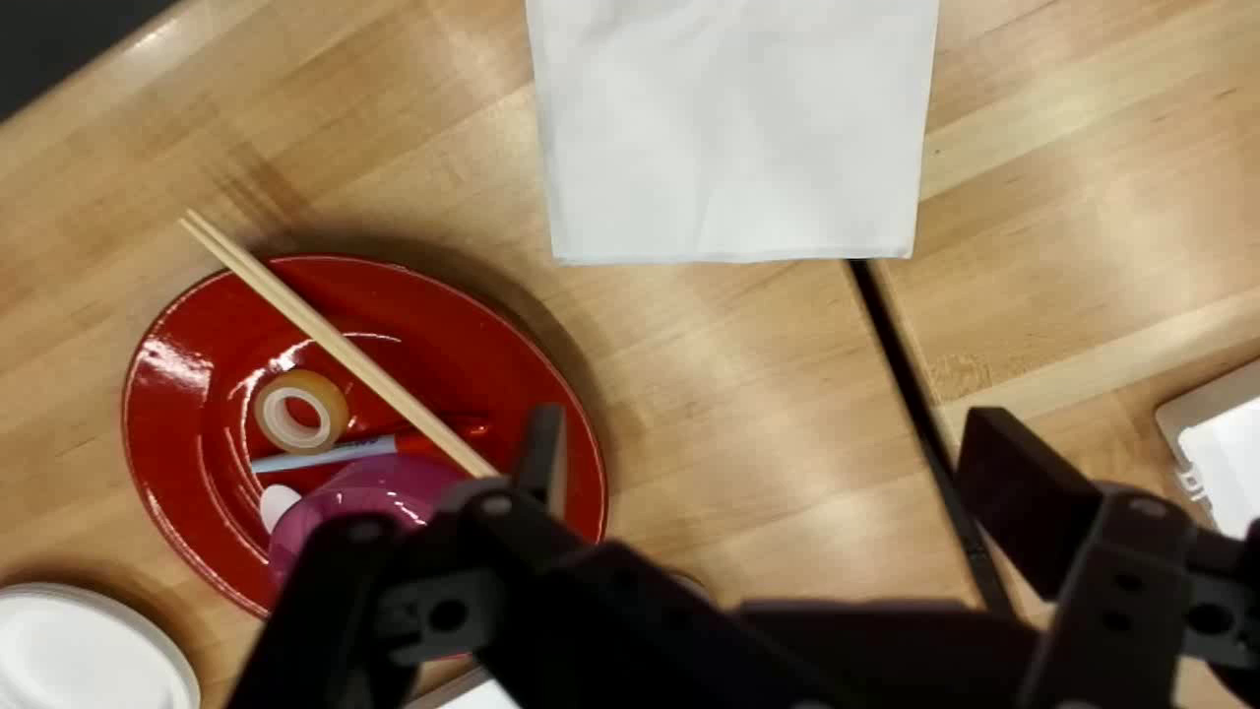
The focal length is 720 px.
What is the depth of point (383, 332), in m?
0.360
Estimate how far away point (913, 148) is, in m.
0.313
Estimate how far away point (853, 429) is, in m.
0.374
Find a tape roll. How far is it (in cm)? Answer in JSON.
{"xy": [299, 439], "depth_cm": 38.8}
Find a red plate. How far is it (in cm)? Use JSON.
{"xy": [220, 343], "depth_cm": 36.1}
